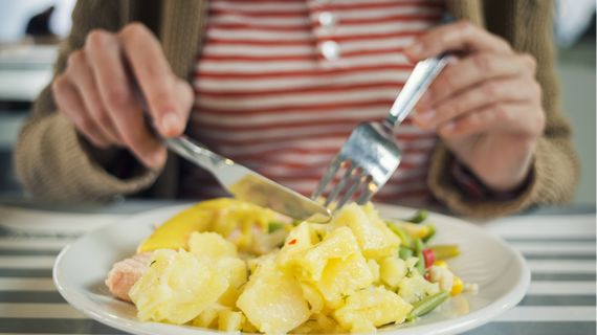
(1) how far is the boiled potato at pixel x=176, y=287 from the fork at pixel x=376, y=144 in real life
Solution: ~21.8 centimetres
(2) Estimate how far the knife at pixel x=249, y=183 lies from the salmon piece at pixel x=127, y=274 in the physical scene.
Solution: roughly 11.0 centimetres
(3) Find the depth of the salmon piece at pixel x=127, y=274.
Solution: I'd say 50.4 centimetres.
(4) In this picture, how far from the camera is the green bean at pixel x=427, y=305?
Solution: That's 49.8 centimetres.
(5) Depth of the knife from the viewer?
Solution: Roughly 58.8 centimetres.
(6) the fork at pixel x=376, y=144 or the surface at x=425, y=18 nearer to camera
Solution: It looks like the fork at pixel x=376, y=144 is nearer.
(7) Note to self: check how much farther the surface at x=414, y=160 is from the camera than the surface at x=346, y=281.
Solution: It's 38.2 centimetres deeper.
(8) Tell me the distance between the surface at x=346, y=281 and the green bean at pixel x=427, y=305.
Solution: Around 4.9 centimetres.
